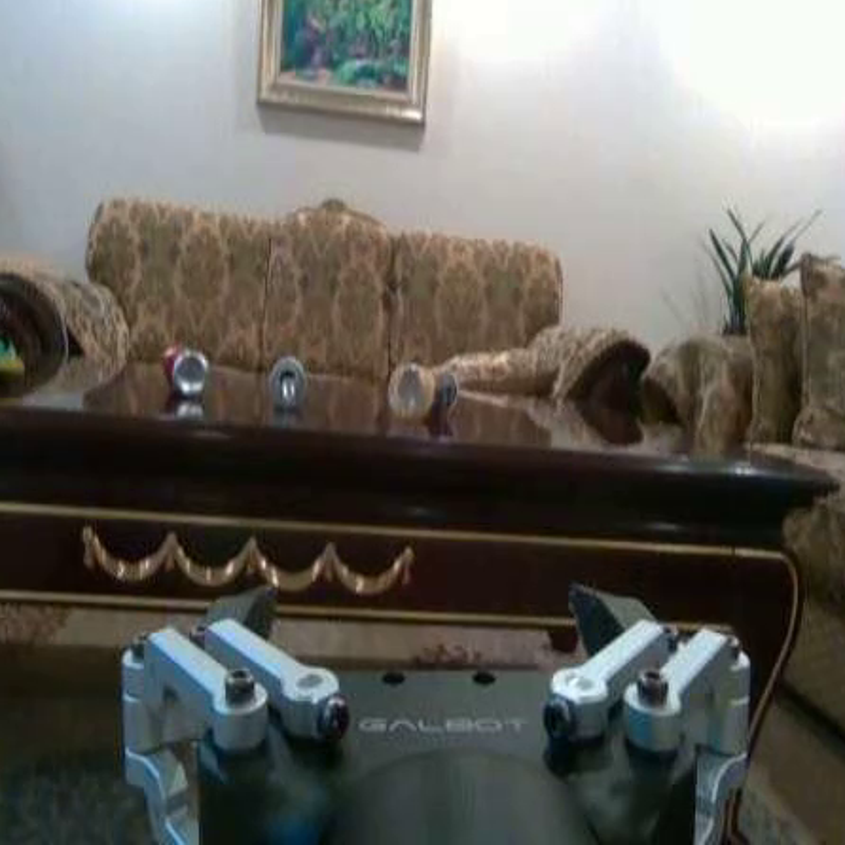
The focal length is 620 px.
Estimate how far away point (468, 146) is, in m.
3.005
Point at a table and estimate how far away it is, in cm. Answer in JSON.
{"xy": [349, 457], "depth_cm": 85.8}
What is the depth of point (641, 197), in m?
3.104
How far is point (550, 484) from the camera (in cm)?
89.6
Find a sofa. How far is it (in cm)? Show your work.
Position in the image: (330, 298)
Edges: (87, 269), (560, 307)
Size in the image = sqrt((560 - 87)^2 + (307 - 269)^2) = 475 px
Physical size ≈ 203.3 cm
Distance = focal length * physical size / size in the image = 620 * 203.3 / 475 = 265.4 cm
